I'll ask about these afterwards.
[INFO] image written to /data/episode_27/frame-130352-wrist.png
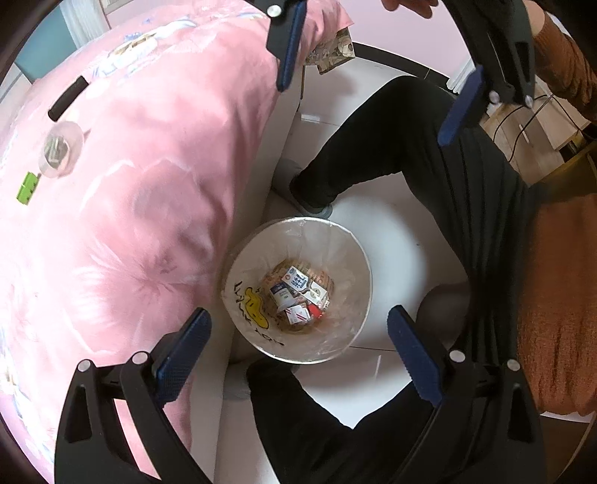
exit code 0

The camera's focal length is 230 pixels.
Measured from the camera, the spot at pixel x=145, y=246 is eleven centimetres away.
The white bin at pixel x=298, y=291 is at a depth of fifty-nine centimetres.
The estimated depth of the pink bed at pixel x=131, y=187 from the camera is eleven centimetres.
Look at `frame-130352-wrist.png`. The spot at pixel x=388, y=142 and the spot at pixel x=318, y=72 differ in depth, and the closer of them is the spot at pixel x=388, y=142.
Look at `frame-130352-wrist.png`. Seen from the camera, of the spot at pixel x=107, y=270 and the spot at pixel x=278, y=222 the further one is the spot at pixel x=278, y=222.
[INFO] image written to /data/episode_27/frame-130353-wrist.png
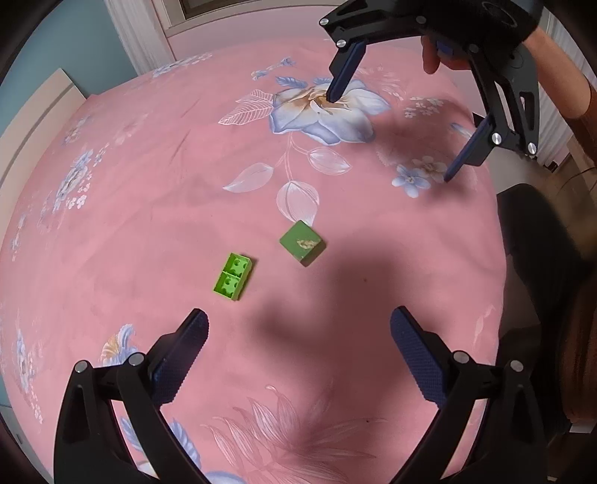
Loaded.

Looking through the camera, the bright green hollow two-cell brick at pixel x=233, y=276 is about twenty-one centimetres away.
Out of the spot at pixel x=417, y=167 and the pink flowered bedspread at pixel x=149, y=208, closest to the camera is the spot at pixel x=417, y=167.
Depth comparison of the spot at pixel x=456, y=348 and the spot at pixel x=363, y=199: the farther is the spot at pixel x=363, y=199.
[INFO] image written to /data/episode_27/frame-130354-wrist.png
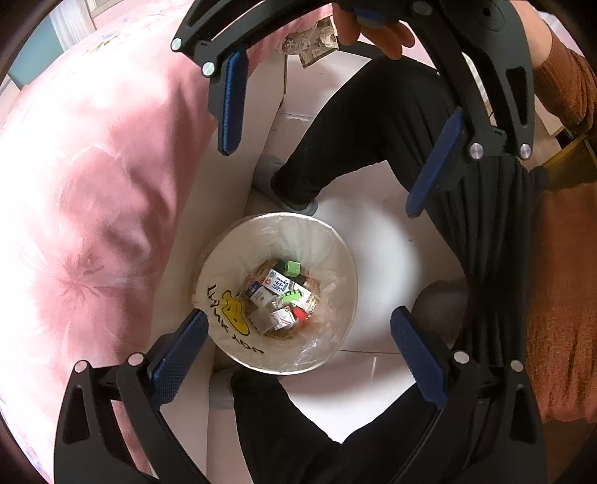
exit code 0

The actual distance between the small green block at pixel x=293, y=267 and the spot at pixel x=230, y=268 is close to eighteen centimetres.
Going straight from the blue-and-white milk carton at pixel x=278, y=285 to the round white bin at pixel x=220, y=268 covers twenty-one centimetres.
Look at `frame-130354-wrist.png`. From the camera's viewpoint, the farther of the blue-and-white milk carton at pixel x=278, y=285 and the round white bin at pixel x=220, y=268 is the blue-and-white milk carton.
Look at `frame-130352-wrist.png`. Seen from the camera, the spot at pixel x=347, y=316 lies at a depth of forty-two centimetres.
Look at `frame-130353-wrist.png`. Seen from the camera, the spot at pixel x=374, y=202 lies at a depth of twenty-three centimetres.
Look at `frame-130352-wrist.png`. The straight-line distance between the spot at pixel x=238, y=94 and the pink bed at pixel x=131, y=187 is eleven centimetres.
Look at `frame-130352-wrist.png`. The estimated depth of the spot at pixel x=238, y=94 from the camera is fifteen centimetres.
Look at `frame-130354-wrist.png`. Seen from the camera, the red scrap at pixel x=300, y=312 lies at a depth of fifty-five centimetres.
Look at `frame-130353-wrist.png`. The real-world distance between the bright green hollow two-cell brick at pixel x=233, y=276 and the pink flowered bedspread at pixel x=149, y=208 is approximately eighteen centimetres.
